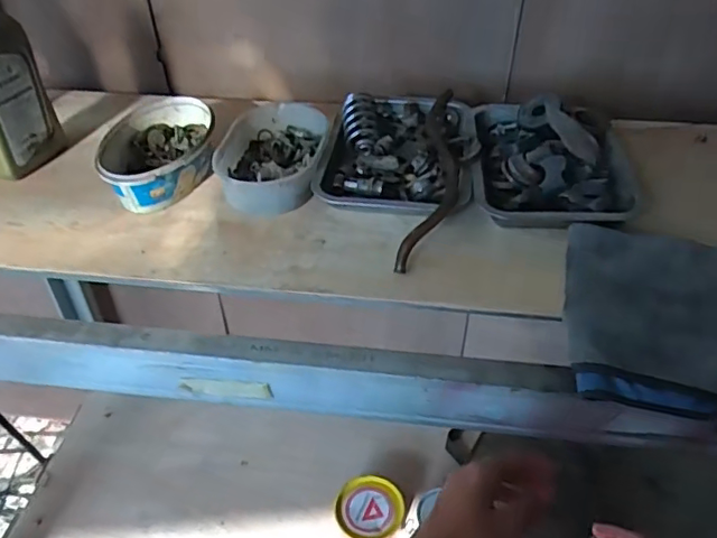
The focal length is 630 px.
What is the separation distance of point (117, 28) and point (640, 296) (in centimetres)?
81.6

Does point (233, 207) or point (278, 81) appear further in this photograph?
point (278, 81)

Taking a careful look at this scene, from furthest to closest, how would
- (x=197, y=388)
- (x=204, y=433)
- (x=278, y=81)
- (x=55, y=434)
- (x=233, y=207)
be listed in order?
1. (x=55, y=434)
2. (x=204, y=433)
3. (x=278, y=81)
4. (x=233, y=207)
5. (x=197, y=388)

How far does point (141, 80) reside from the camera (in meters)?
1.001

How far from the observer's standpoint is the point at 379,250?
0.700 meters

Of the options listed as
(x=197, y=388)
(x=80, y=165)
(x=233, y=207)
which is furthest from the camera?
(x=80, y=165)

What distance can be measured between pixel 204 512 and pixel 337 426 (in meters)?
0.332

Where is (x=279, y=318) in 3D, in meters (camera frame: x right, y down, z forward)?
(-0.194, 0.122, 1.534)

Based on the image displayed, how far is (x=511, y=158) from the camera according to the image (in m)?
0.730

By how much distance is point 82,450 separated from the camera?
141.8cm

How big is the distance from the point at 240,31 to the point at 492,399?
0.675 meters

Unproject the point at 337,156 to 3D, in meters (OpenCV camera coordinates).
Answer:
(-0.026, -0.141, 0.781)

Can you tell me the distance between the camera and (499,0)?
0.901 meters

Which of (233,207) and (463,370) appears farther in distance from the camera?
(233,207)

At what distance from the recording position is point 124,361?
0.681 m

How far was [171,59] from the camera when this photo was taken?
0.977 meters

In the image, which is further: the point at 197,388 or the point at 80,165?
the point at 80,165

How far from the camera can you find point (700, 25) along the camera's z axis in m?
0.854

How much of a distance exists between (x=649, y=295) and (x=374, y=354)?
0.276 metres

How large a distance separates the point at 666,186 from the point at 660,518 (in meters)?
0.690

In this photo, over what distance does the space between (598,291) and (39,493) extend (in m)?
1.236

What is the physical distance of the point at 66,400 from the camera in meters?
1.447

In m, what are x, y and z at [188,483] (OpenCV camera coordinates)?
(-0.359, 0.454, 1.323)
